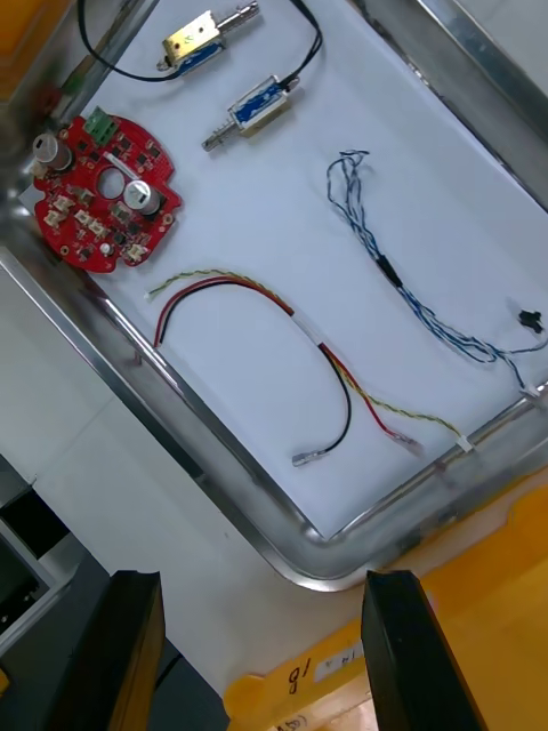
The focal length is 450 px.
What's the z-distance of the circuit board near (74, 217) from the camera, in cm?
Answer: 27.2
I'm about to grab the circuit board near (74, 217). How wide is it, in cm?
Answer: 7.3
